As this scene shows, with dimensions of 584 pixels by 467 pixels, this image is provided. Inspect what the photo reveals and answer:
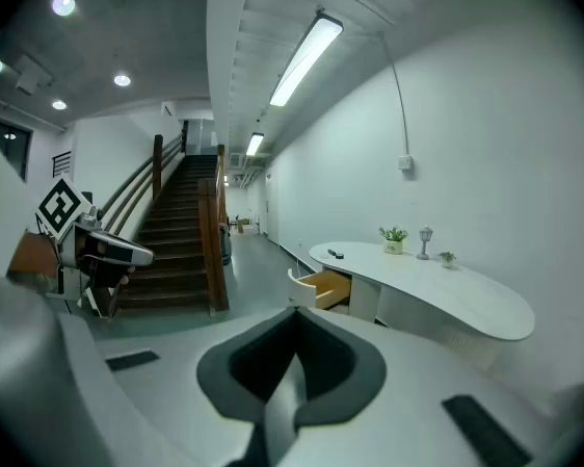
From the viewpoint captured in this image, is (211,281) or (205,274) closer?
(211,281)

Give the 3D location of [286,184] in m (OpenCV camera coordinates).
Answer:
(-0.119, -0.989, 3.089)

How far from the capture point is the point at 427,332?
0.715m

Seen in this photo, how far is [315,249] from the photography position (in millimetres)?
1064

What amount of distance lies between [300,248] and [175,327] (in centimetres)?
206.9

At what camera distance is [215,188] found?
1317mm

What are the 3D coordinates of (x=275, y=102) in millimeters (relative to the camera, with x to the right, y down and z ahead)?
(-202, -1513, 1498)

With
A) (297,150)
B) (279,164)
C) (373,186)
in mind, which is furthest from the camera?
(279,164)

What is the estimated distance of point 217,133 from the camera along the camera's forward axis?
8.353 ft

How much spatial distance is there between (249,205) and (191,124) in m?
3.556

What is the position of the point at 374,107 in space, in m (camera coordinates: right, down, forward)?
(0.672, -1.043, 0.987)

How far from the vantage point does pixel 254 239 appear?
482.4cm

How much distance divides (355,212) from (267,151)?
354.8 centimetres

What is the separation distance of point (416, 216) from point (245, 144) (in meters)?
4.006

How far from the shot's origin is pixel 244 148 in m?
3.819

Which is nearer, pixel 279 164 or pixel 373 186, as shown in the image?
pixel 373 186

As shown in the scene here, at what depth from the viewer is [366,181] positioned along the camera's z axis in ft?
4.015

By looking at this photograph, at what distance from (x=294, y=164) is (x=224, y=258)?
2.108m

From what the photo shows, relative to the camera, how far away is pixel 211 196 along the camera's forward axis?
1.314 meters

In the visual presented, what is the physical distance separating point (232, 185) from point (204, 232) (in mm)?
4033

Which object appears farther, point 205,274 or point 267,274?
point 267,274

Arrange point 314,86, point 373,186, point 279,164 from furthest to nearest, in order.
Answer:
1. point 279,164
2. point 314,86
3. point 373,186

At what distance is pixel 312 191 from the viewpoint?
2137 mm
